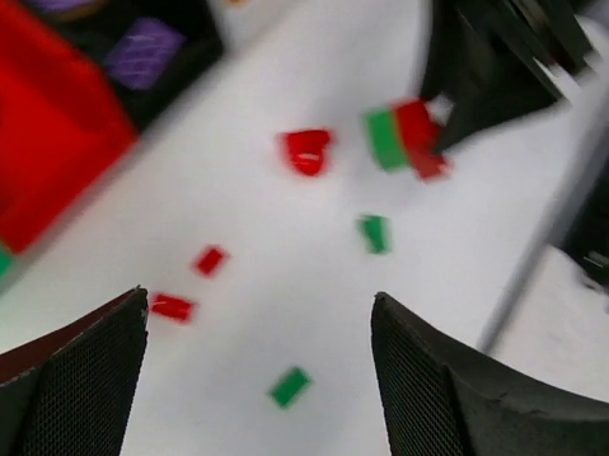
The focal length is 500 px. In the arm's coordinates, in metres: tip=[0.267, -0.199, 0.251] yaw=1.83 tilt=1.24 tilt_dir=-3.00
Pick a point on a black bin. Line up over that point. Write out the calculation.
Black bin: at (146, 28)
Spot straight below the gripper: (168, 370)
Offset right in the image ≈ -0.044 m
Offset up in the image ≈ 0.274 m
Image right, in the arm's axes = (cos(yaw), sin(yaw)) = (cos(1.83), sin(1.83)) = (-0.256, 0.967)
Image up, in the arm's axes = (-sin(yaw), cos(yaw)) = (-0.967, -0.256)
Move = offset right * image right + offset up * image up = -0.044 * (-0.256, 0.967) + 0.274 * (-0.967, -0.256) = (-0.254, -0.113) m
Target = tip + move = (0.267, -0.199) + (-0.254, -0.113) = (0.013, -0.312) m
Distance to move = sqrt((-0.254)^2 + (-0.113)^2) = 0.278 m
Lined up before the move (within 0.02 m)? 0.278 >= 0.02, so no
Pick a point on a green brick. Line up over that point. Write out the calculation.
Green brick: at (294, 381)
Spot straight below the gripper: (168, 370)
Offset right in the image ≈ 0.100 m
Offset up in the image ≈ -0.005 m
Image right, in the arm's axes = (cos(yaw), sin(yaw)) = (cos(1.83), sin(1.83)) = (-0.256, 0.967)
Image up, in the arm's axes = (-sin(yaw), cos(yaw)) = (-0.967, -0.256)
Move = offset right * image right + offset up * image up = 0.100 * (-0.256, 0.967) + (-0.005) * (-0.967, -0.256) = (-0.021, 0.098) m
Target = tip + move = (0.267, -0.199) + (-0.021, 0.098) = (0.246, -0.101) m
Distance to move = sqrt((-0.021)^2 + 0.098^2) = 0.100 m
Lined up before the move (within 0.02 m)? 0.100 >= 0.02, so no
